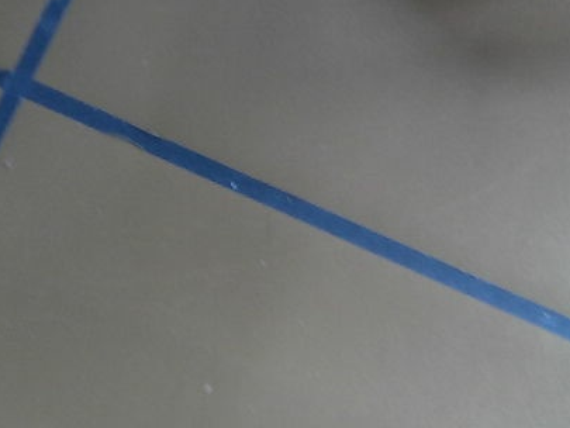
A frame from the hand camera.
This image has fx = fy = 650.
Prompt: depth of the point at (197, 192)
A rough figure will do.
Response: 31 centimeters

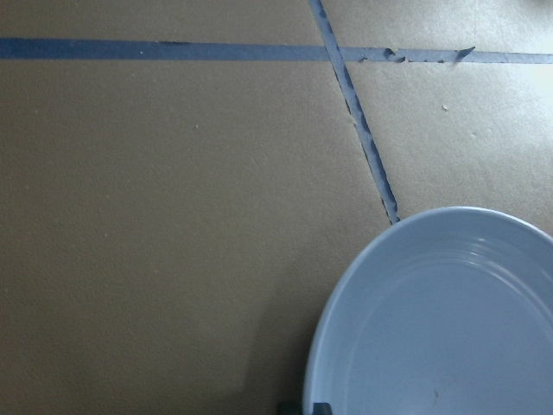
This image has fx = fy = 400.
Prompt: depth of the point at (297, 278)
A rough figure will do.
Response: 18 centimeters

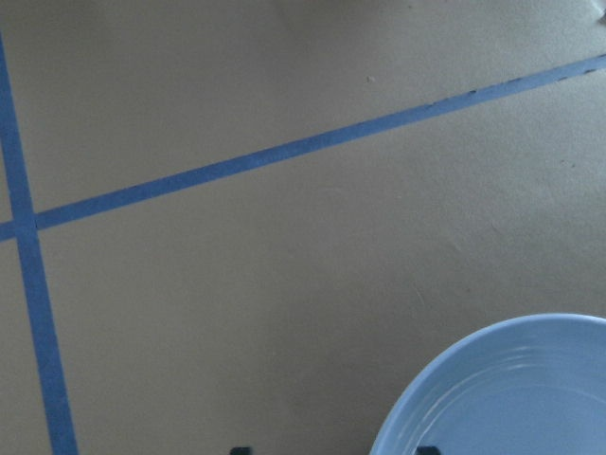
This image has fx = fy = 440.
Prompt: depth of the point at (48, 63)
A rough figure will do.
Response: 26 centimeters

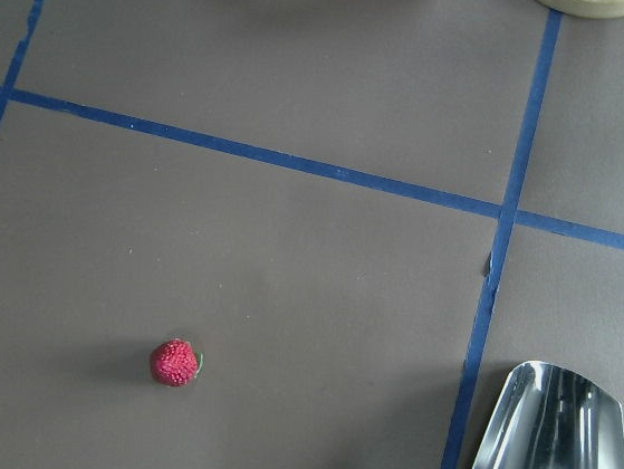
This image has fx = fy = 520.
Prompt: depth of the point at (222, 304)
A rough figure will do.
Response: 37 centimeters

